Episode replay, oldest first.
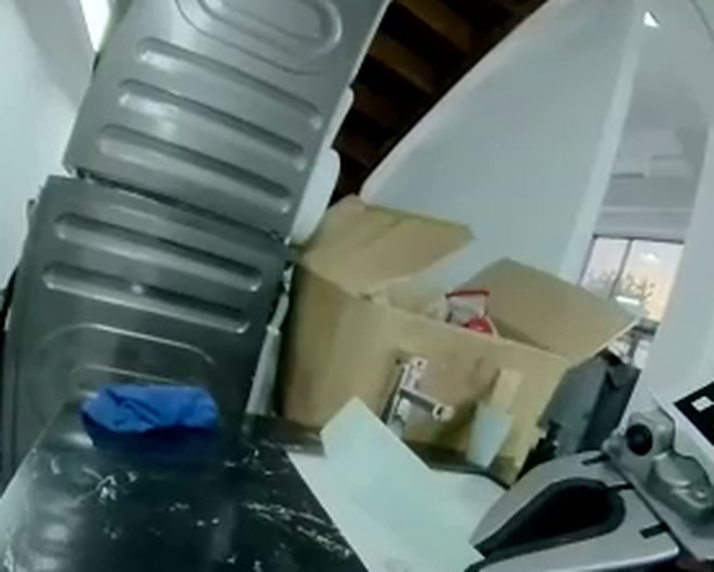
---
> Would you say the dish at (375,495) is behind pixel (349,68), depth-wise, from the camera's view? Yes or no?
no
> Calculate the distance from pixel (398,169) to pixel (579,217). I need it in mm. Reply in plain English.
About 1340 mm apart.
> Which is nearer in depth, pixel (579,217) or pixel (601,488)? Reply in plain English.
Looks like pixel (601,488).
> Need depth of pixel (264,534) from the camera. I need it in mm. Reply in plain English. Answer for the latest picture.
I'd say 273 mm.
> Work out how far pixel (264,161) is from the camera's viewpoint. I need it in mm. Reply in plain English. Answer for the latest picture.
Roughly 813 mm from the viewpoint.
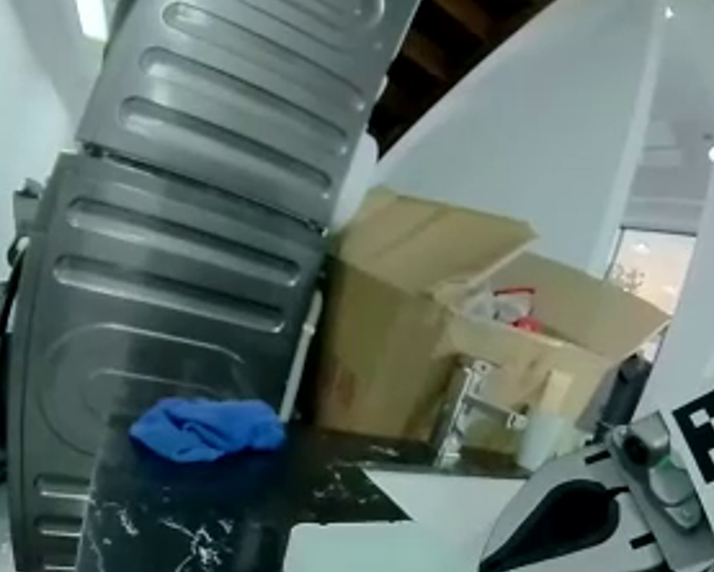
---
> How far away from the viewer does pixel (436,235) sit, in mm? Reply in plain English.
Its depth is about 798 mm.
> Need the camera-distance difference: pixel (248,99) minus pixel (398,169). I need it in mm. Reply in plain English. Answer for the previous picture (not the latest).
Just about -1566 mm.
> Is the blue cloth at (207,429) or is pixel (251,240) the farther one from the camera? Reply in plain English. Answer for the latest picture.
Pixel (251,240) is further.
